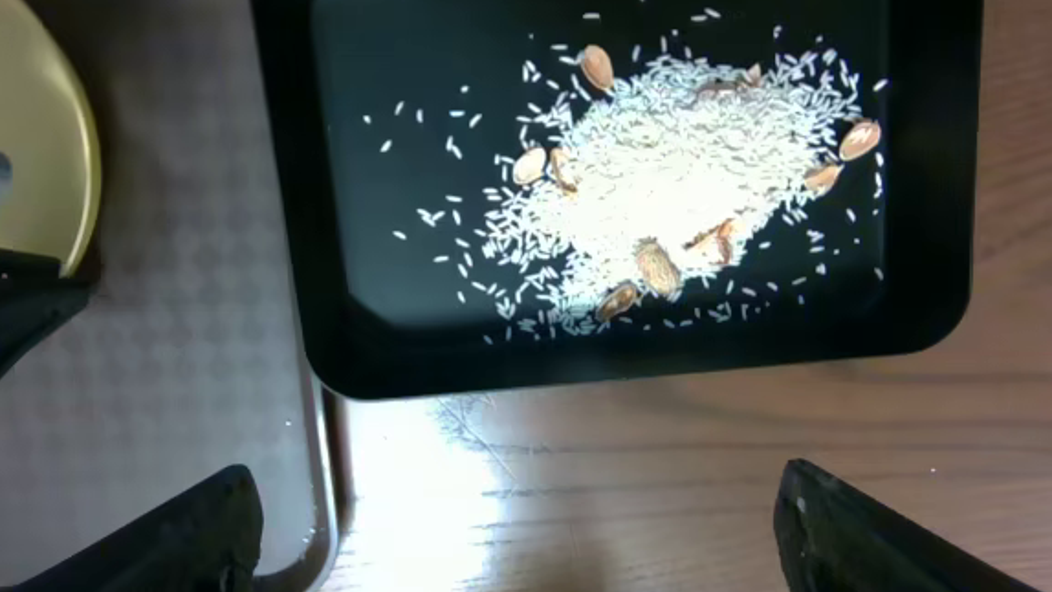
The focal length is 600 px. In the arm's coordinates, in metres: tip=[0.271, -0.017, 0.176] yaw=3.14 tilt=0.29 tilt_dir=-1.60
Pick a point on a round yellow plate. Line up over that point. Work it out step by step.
Round yellow plate: pixel (0, 77)
Going straight down, the gripper lands at: (505, 317)
Error right in the image ≈ -0.224 m
Error up in the image ≈ 0.108 m
Image right, in the arm's axes = (cos(yaw), sin(yaw)) = (cos(3.14), sin(3.14)) = (-1.000, 0.002)
Image up, in the arm's axes = (-sin(yaw), cos(yaw)) = (-0.002, -1.000)
Move = error right * image right + error up * image up = -0.224 * (-1.000, 0.002) + 0.108 * (-0.002, -1.000) = (0.224, -0.108) m
Target = tip + move = (0.271, -0.017) + (0.224, -0.108) = (0.495, -0.125) m
Distance to move = sqrt(0.224^2 + (-0.108)^2) = 0.249 m
Lined up already (within 0.02 m)? 0.249 >= 0.02, so no
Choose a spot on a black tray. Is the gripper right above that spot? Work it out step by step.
Black tray: pixel (367, 46)
Going straight down, the gripper lands at: (505, 317)
Error right in the image ≈ -0.060 m
Error up in the image ≈ 0.121 m
Image right, in the arm's axes = (cos(yaw), sin(yaw)) = (cos(3.14), sin(3.14)) = (-1.000, 0.002)
Image up, in the arm's axes = (-sin(yaw), cos(yaw)) = (-0.002, -1.000)
Move = error right * image right + error up * image up = -0.060 * (-1.000, 0.002) + 0.121 * (-0.002, -1.000) = (0.060, -0.121) m
Target = tip + move = (0.271, -0.017) + (0.060, -0.121) = (0.331, -0.138) m
Distance to move = sqrt(0.060^2 + (-0.121)^2) = 0.135 m
Lined up (within 0.02 m)? 0.135 >= 0.02, so no
